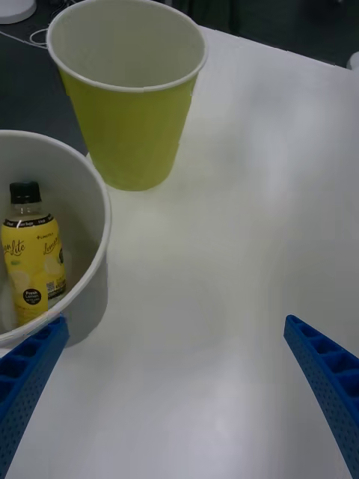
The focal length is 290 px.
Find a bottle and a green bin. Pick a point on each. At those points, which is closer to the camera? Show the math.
Bottle: at (28, 258), depth ≈ 32.9 cm
Green bin: at (128, 128), depth ≈ 39.7 cm
Depths: 32.9 < 39.7
Answer: bottle
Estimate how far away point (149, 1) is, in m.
0.43
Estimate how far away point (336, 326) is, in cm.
47.6
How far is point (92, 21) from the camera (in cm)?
42.2
